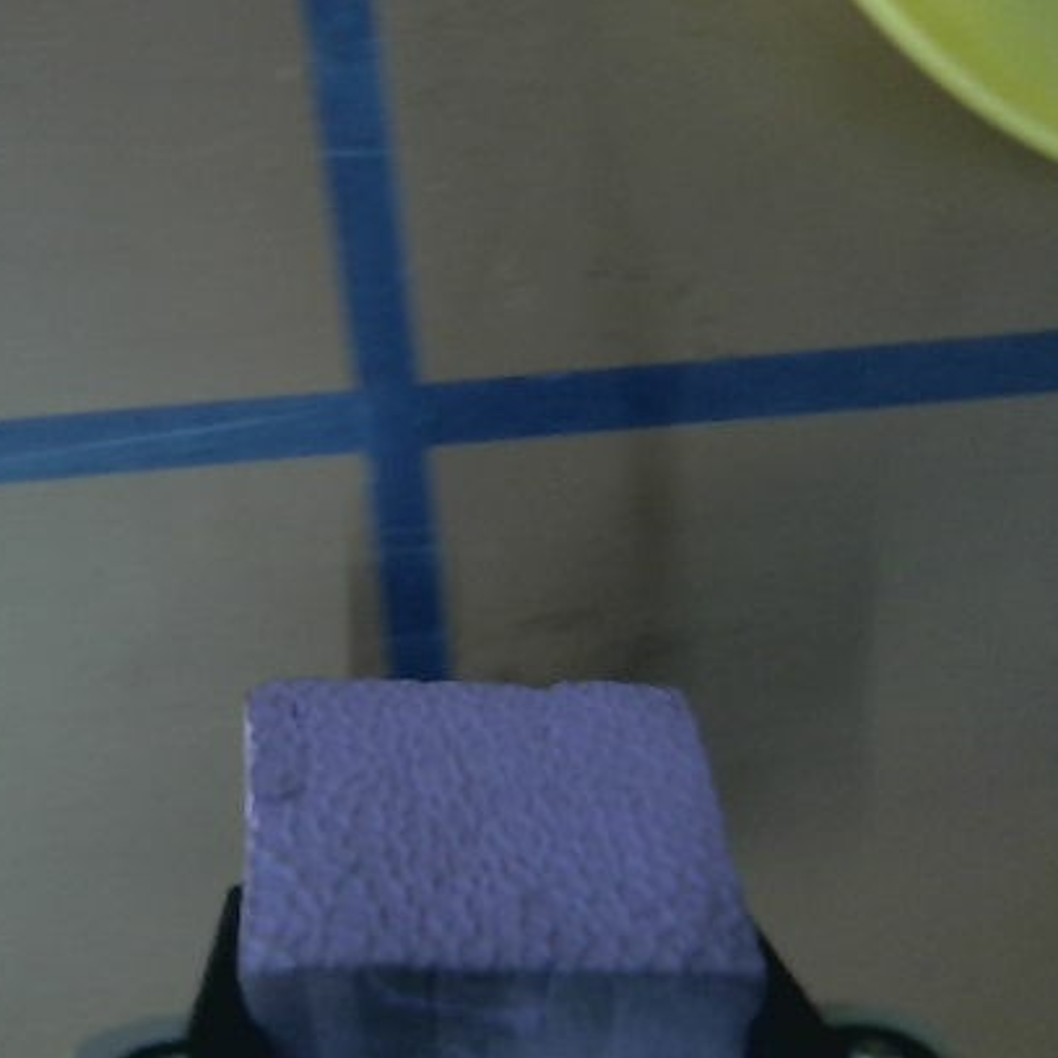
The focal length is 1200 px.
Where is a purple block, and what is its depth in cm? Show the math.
Position in the image: (497, 926)
Edges: (245, 902), (742, 902)
Span in the image = 742 - 245 = 497 px
Actual span ≈ 5.0 cm
Distance from the camera = focal length * actual span / span in the image = 1200 * 5.0 / 497 = 12.1 cm
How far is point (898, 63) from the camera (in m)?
0.174
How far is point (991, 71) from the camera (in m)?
0.161
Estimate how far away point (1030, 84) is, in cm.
16.3
